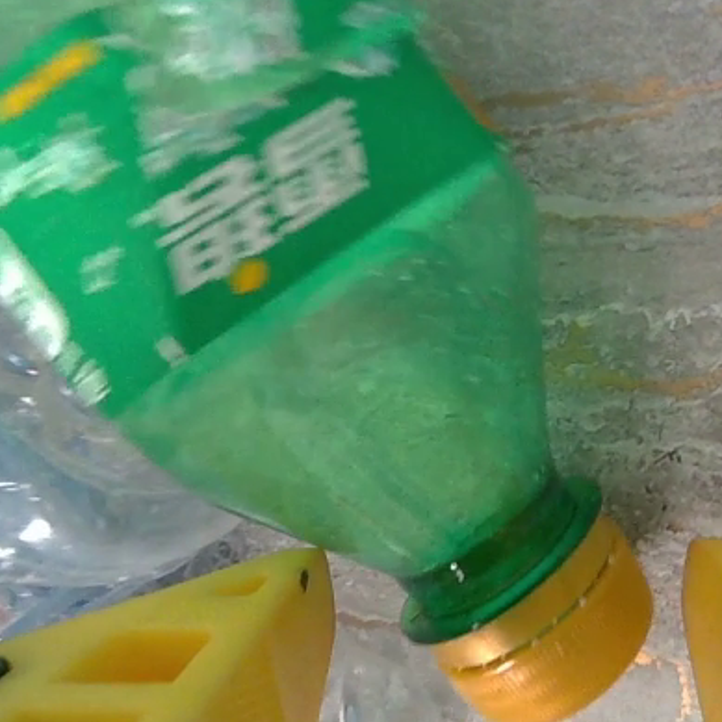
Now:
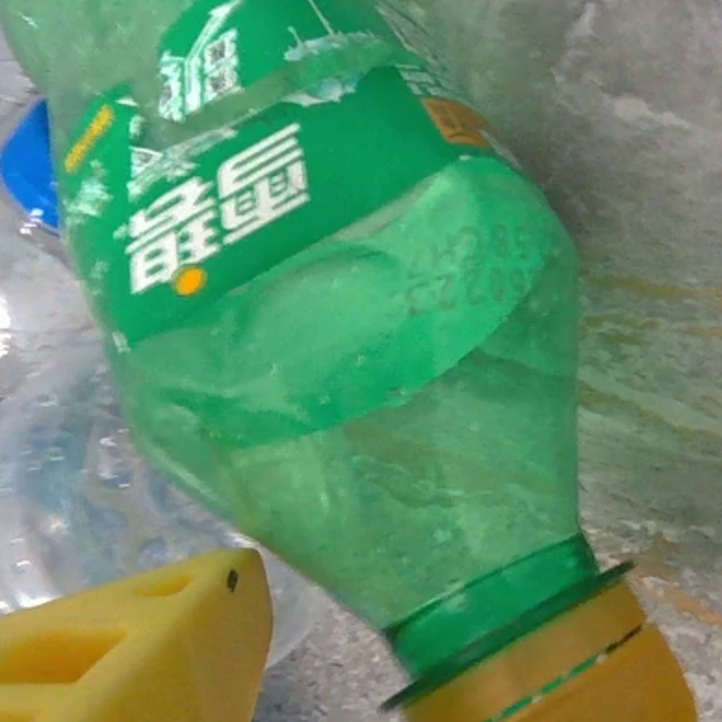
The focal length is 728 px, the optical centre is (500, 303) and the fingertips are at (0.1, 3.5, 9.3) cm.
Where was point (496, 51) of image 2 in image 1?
out of view
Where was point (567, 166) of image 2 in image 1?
[434, 3]
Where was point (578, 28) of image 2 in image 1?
out of view
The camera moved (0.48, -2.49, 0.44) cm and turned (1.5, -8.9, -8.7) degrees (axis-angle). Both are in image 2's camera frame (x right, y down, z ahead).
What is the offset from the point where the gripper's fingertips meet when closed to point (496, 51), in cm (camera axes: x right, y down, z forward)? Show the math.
Same point in image 1: out of view, so can't triangulate
Estimated depth ≈ 13.0 cm
Right of the camera = (x - centre x) · depth / focal length = (496 - 500) · 13.0 / 728 = -0.1 cm
Down from the camera = (y - centre y) · depth / focal length = (51 - 303) · 13.0 / 728 = -4.5 cm
Offset = (right, down, depth) - fingertips = (-0.1, -4.5, 13.0) - (0.1, 3.5, 9.3) = (-0.2, -8.0, 3.7) cm
Would closing now pinch that exact spot? no
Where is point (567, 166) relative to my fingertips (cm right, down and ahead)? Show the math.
Same point in image 1: (434, 3)
Lens distortion: small
With the camera's turn undone = (434, 3) rotated by (-1.5, 8.9, 8.7) degrees = (591, 26)
Disparity in y = 26 - 166 = -140 px
Pixels from centre = 26 - 303 = -277 px
Depth = (focal length · move down - pixels from centre · move ahead) / disparity = (728 · (-2.49) - (-277) · 0.44) / (-140) = (-1812.72 - (-121.88)) / (-140) = -1690.84 / (-140) = 12.1 cm
Right of the camera = (x - centre x) · depth / focal length = (567 - 500) · 12.1 / 728 = 1.1 cm
Down from the camera = (y - centre y) · depth / focal length = (166 - 303) · 12.1 / 728 = -2.3 cm
Offset = (right, down, depth) - fingertips = (1.1, -2.3, 12.1) - (0.1, 3.5, 9.3) = (1.0, -5.8, 2.8) cm
Would closing now pinch that exact spot? no
